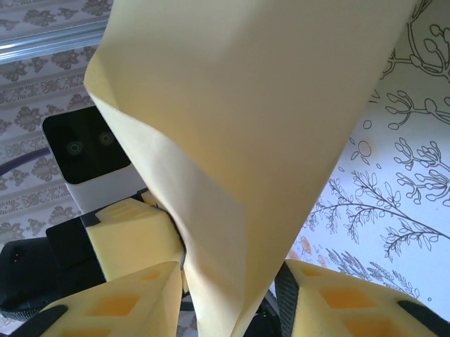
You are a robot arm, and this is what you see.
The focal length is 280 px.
Is the robot's tool lined up with the flower-printed table cover at pixel 375,227, allowing 4 centimeters of error? (Y/N) N
